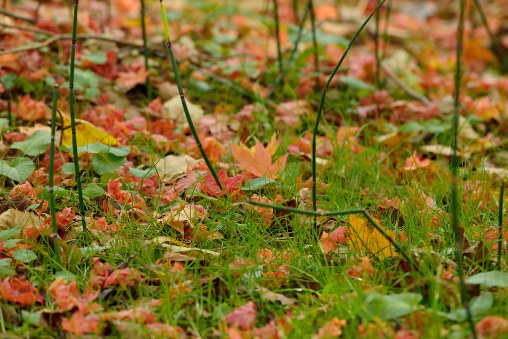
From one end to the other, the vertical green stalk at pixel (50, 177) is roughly 7.4 inches.
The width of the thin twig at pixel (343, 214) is 0.2 inches.
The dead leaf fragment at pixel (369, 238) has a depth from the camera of 33.1 inches.
